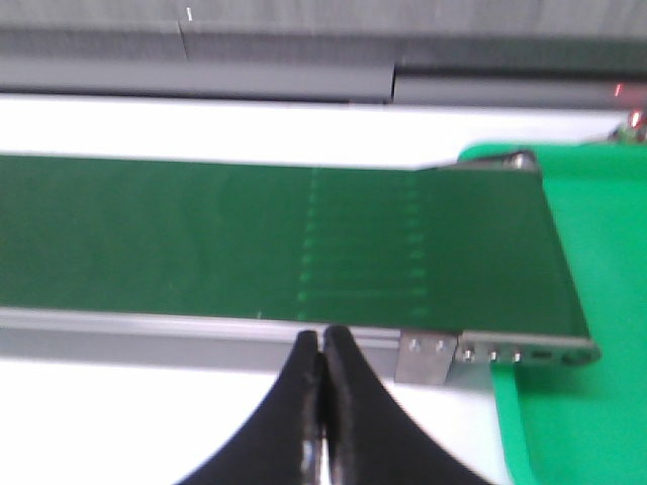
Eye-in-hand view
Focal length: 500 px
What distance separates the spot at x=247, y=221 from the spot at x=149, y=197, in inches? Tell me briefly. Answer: About 3.1 inches.
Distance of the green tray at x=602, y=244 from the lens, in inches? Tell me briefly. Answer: Estimated at 16.7 inches.
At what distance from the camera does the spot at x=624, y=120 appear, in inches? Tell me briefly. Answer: Approximately 21.2 inches.
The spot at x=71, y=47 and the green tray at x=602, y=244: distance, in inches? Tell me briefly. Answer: Somewhere around 21.9 inches.
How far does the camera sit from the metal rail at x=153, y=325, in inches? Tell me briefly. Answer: Maybe 12.3 inches.
